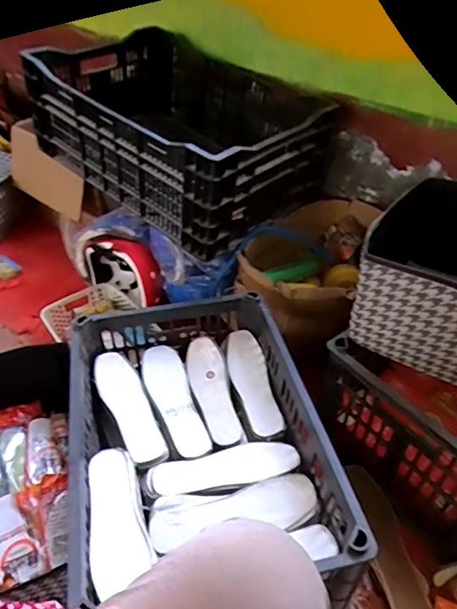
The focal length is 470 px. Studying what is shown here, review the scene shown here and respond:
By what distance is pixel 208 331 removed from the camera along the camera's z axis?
914 millimetres

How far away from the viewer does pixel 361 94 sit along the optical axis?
3.365 ft

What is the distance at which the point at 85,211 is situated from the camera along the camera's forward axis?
4.262 ft

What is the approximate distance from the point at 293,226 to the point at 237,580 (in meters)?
0.885

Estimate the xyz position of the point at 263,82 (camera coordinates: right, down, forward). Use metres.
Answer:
(0.084, -0.529, 1.121)

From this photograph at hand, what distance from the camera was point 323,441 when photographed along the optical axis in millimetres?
655

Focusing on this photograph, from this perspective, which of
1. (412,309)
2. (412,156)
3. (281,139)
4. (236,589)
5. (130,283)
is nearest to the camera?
(236,589)

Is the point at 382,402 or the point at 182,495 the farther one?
the point at 382,402

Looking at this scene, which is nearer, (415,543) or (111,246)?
(415,543)

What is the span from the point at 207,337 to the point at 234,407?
13.9 cm

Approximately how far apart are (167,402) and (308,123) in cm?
62.5

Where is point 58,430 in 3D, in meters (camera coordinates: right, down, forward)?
(-0.335, 0.248, 0.928)

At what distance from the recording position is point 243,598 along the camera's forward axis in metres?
0.313

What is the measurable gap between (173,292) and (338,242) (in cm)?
41.7

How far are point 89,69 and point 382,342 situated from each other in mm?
922

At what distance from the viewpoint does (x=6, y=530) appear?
0.782 meters

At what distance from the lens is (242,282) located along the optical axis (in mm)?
1031

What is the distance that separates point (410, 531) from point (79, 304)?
864mm

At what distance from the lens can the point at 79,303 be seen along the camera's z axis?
1167mm

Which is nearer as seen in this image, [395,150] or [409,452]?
[409,452]

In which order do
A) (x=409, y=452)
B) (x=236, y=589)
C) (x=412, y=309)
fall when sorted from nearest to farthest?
1. (x=236, y=589)
2. (x=412, y=309)
3. (x=409, y=452)

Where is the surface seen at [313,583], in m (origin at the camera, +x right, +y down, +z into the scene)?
(0.062, 0.202, 0.340)

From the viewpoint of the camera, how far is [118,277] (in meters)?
1.238
